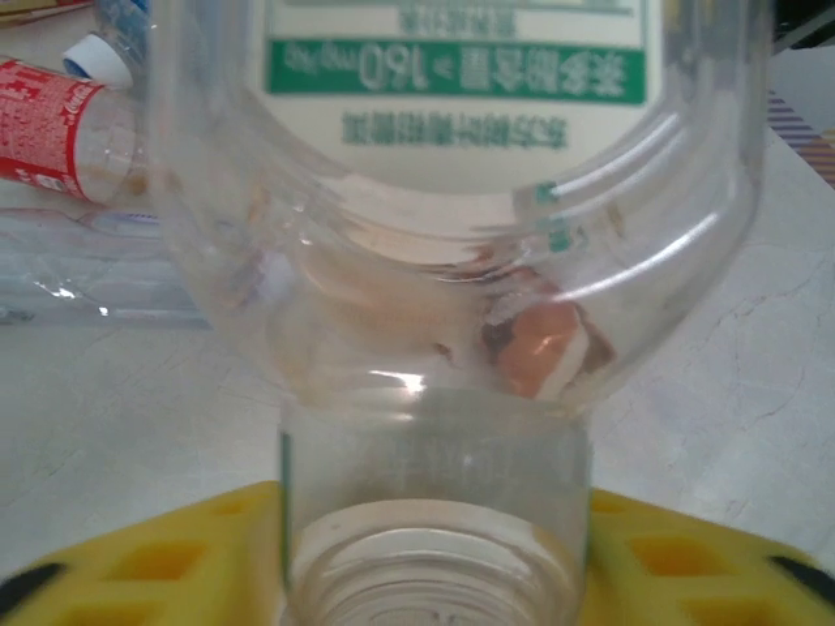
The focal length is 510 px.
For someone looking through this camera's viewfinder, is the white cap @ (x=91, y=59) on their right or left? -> Left.
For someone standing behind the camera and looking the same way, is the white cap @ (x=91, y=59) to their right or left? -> Left.
